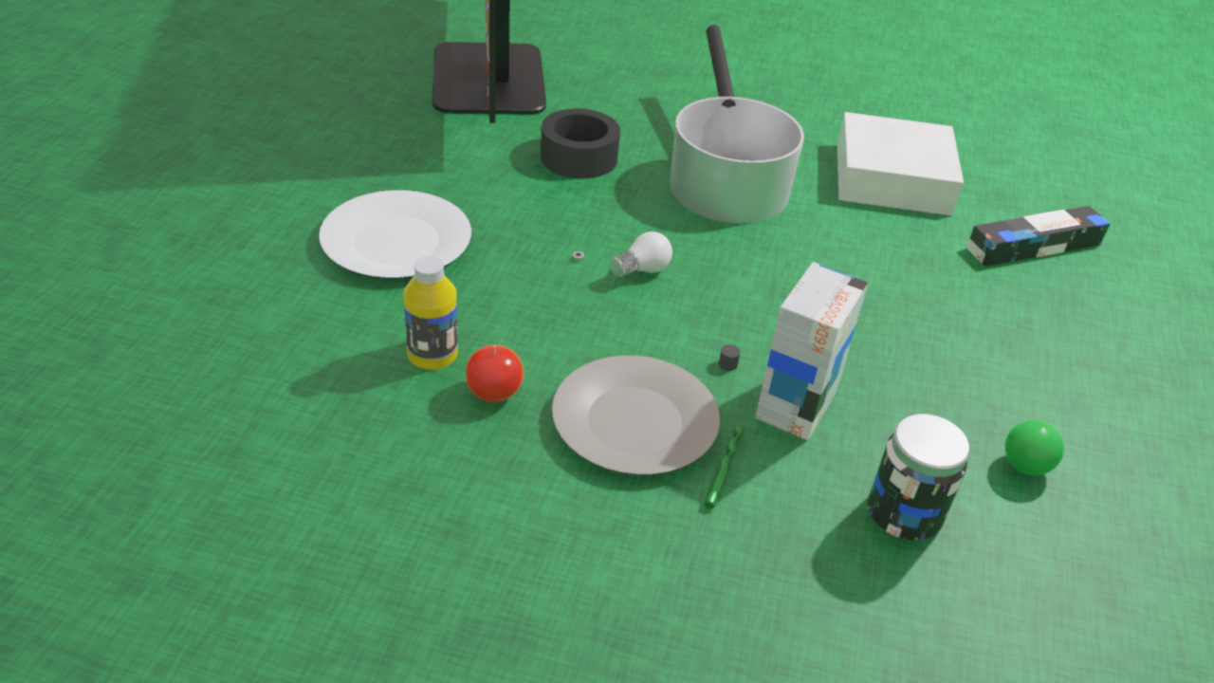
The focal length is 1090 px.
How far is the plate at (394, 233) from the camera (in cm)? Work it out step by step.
True span ≈ 18.2 cm
Edge pixels: (320, 233), (469, 233)
Span in pixels = 469 - 320 = 149 px
Depth = focal length * true span / span in pixels = 1090 * 18.2 / 149 = 133.1 cm
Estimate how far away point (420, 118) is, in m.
1.59
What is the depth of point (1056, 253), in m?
1.44
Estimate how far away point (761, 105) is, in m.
1.50
